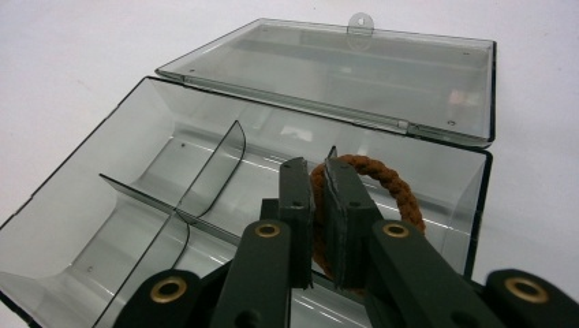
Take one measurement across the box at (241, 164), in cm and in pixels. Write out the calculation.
Actual size ≈ 20.5 cm
Opposite edges: (34, 193), (493, 130)
Size in the image = √((493 − 34)² + (193 − 130)²) = 463 px
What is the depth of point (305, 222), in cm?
7.7
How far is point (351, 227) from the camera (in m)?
0.074
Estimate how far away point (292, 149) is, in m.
0.171
